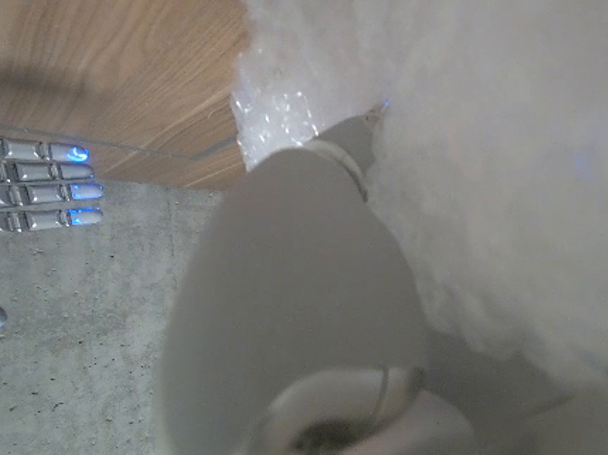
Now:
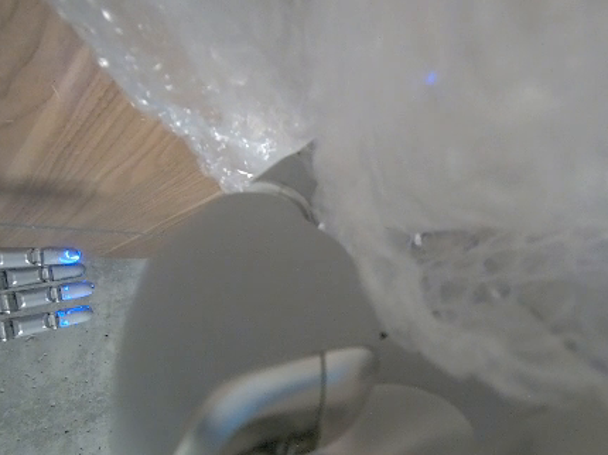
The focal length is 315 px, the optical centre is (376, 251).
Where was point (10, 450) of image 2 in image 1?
[29, 353]
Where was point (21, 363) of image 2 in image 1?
[32, 276]
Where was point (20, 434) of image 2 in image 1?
[37, 340]
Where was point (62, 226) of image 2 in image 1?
[56, 133]
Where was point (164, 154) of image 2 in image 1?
[151, 36]
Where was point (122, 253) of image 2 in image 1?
[121, 174]
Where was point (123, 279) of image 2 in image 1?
[125, 202]
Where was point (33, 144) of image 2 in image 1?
[6, 9]
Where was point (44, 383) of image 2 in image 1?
[55, 296]
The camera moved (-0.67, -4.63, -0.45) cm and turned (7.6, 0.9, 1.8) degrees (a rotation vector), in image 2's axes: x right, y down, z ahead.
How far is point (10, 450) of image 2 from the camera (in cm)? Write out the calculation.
In image 1: (29, 353)
Lens distortion: small, but non-square pixels can throw off triangulation
Depth by eye ≈ 52.5 cm
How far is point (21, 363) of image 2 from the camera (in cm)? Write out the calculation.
In image 1: (32, 276)
Lens distortion: small, but non-square pixels can throw off triangulation
Depth by eye ≈ 55.2 cm
